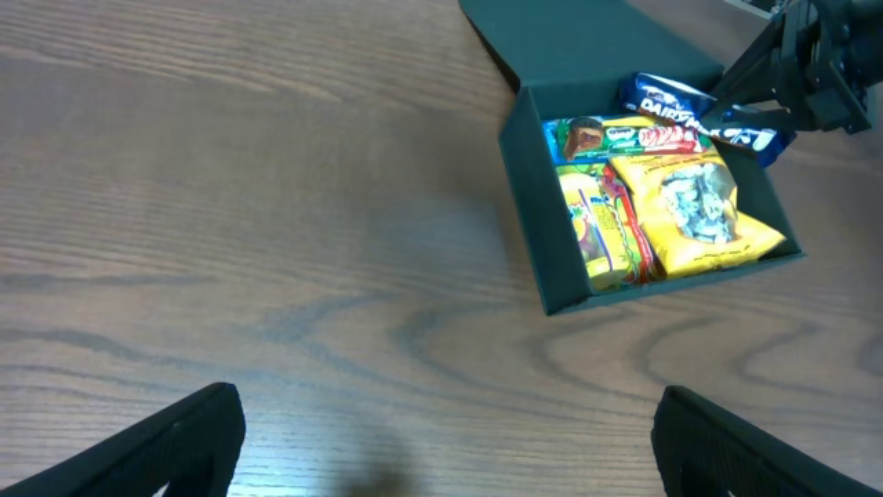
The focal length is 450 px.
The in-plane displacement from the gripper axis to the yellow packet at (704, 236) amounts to 21.6 cm right and 8.2 cm down.
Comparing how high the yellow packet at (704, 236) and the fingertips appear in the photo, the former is higher.
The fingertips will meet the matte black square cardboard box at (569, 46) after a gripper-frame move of 12.0 cm right, 5.8 cm up and 40.2 cm forward.
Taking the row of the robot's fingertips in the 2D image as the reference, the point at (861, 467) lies below it.
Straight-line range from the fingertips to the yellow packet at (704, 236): 35.3 cm.
